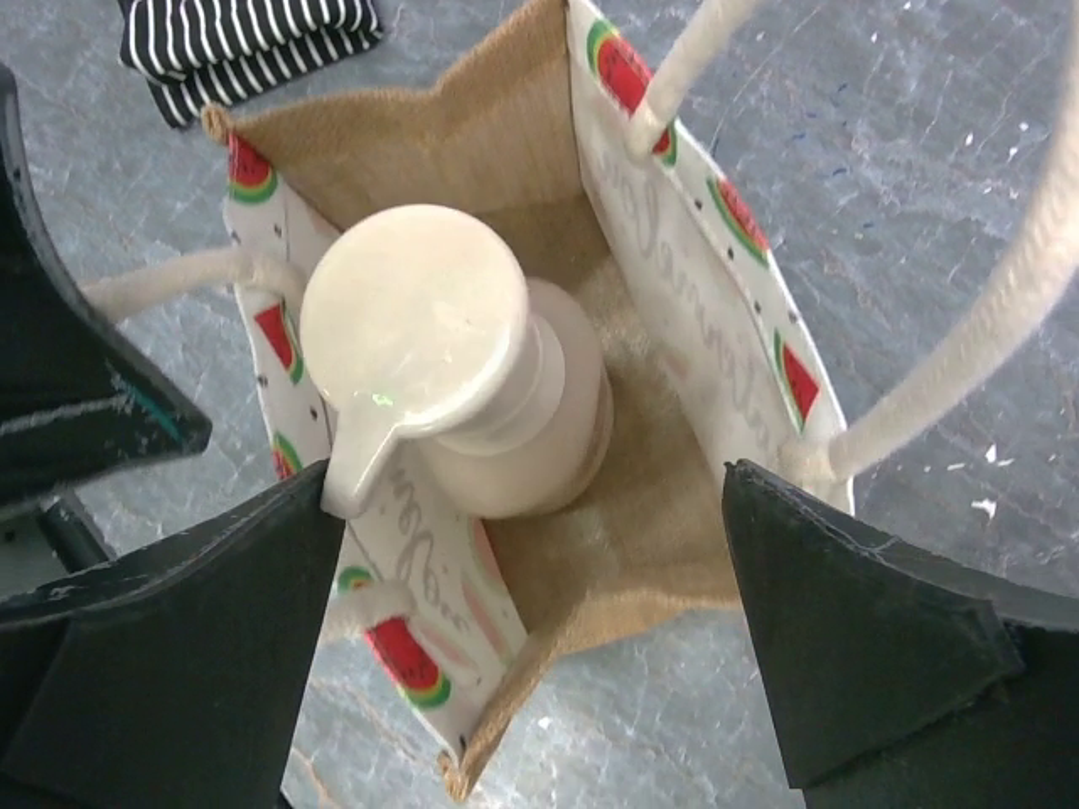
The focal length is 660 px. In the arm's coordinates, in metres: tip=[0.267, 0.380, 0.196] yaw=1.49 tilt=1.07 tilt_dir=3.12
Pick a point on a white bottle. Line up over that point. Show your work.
White bottle: at (432, 346)
Where the gripper would land: (571, 506)
Error right in the picture ≈ -0.017 m
Error up in the picture ≈ 0.025 m
Picture right, in the arm's axes = (cos(yaw), sin(yaw)) = (cos(1.49), sin(1.49)) = (0.081, 0.997)
Picture up, in the arm's axes = (-sin(yaw), cos(yaw)) = (-0.997, 0.081)
Move = error right × picture right + error up × picture up = -0.017 × (0.081, 0.997) + 0.025 × (-0.997, 0.081) = (-0.026, -0.015) m
Goal = tip + move = (0.267, 0.380) + (-0.026, -0.015) = (0.241, 0.365) m
Length of the move = √((-0.026)² + (-0.015)²) = 0.030 m
Lined up before the move (within 0.02 m)? 0.030 ≥ 0.02, so no
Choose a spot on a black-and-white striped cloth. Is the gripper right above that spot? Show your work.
Black-and-white striped cloth: at (204, 51)
Where the gripper would land: (571, 506)
Error right in the picture ≈ -0.189 m
Error up in the picture ≈ 0.239 m
Picture right, in the arm's axes = (cos(yaw), sin(yaw)) = (cos(1.49), sin(1.49)) = (0.081, 0.997)
Picture up, in the arm's axes = (-sin(yaw), cos(yaw)) = (-0.997, 0.081)
Move = error right × picture right + error up × picture up = -0.189 × (0.081, 0.997) + 0.239 × (-0.997, 0.081) = (-0.254, -0.169) m
Goal = tip + move = (0.267, 0.380) + (-0.254, -0.169) = (0.013, 0.211) m
Length of the move = √((-0.254)² + (-0.169)²) = 0.305 m
Lined up (within 0.02 m)? 0.305 ≥ 0.02, so no
